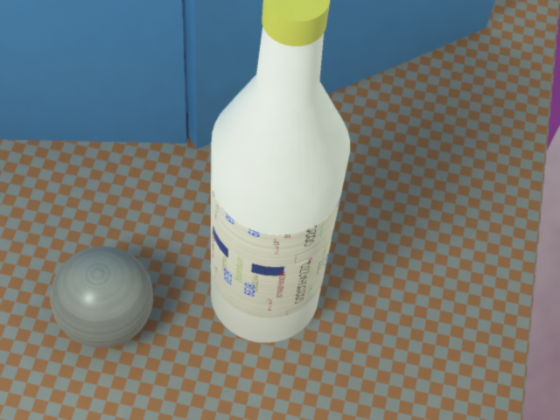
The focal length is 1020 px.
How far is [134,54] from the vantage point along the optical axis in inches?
26.95

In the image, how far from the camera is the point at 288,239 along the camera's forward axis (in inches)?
22.53

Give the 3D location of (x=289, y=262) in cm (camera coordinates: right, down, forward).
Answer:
(0.5, 3.1, 59.6)

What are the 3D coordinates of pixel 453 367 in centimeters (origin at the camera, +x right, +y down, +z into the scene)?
(11.9, 10.8, 69.4)

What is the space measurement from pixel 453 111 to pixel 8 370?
0.39m

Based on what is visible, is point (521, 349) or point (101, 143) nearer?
point (521, 349)

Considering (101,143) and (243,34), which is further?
(101,143)

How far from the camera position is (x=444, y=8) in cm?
79.0

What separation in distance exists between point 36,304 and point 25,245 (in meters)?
0.05

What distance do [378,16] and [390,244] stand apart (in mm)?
169

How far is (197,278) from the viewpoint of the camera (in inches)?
28.23

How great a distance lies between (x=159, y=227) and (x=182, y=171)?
0.05 metres

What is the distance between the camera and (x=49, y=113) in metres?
0.74

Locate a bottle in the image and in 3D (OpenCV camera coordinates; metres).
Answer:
(276, 181), at (-0.002, -0.015, 0.529)

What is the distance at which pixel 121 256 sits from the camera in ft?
2.15

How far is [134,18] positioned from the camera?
2.146 feet

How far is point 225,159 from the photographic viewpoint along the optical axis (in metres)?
0.54
